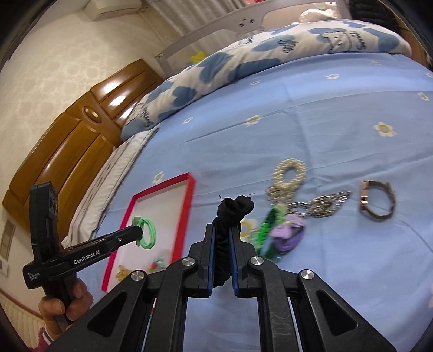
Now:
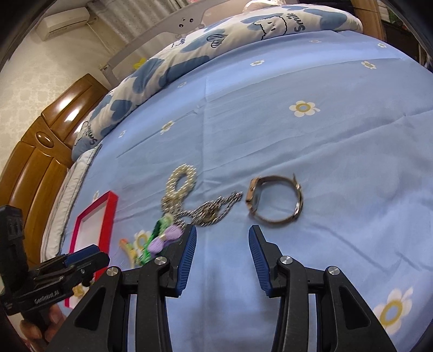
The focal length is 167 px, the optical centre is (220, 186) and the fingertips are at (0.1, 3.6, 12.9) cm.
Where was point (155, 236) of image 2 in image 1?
[273, 223]
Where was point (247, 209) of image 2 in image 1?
[356, 205]
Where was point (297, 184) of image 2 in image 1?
[391, 190]
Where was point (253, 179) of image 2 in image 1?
[363, 181]
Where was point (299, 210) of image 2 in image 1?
[393, 209]
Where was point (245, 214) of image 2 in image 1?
[354, 209]
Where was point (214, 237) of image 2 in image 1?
[331, 227]
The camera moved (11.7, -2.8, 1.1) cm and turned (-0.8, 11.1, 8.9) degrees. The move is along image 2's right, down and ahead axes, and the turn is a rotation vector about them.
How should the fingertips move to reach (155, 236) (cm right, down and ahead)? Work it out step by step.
Match in image 1: (273, 223)
Lens distortion: too large to triangulate
Estimated depth ≈ 20.7 cm
Right of the camera ≈ -8.8 cm
Down from the camera ≈ 6.9 cm
Offset = (right, down, depth) - fingertips = (-8.8, 6.9, 20.7) - (0.1, 3.6, 12.9) = (-8.9, 3.3, 7.8) cm
If I closed now, would that point be between the fingertips? no
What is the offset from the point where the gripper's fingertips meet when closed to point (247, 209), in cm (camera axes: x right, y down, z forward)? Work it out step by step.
Match in image 1: (356, 205)
Lens distortion: too large to triangulate
Estimated depth ≈ 18.7 cm
Right of the camera = (x - centre x) × depth / focal length = (247 - 220) × 18.7 / 167 = 3.0 cm
Down from the camera = (y - centre y) × depth / focal length = (209 - 186) × 18.7 / 167 = 2.6 cm
Offset = (right, down, depth) - fingertips = (3.0, 2.6, 18.7) - (0.1, 3.6, 12.9) = (2.9, -1.0, 5.8) cm
If I closed now, would that point be between the fingertips? no
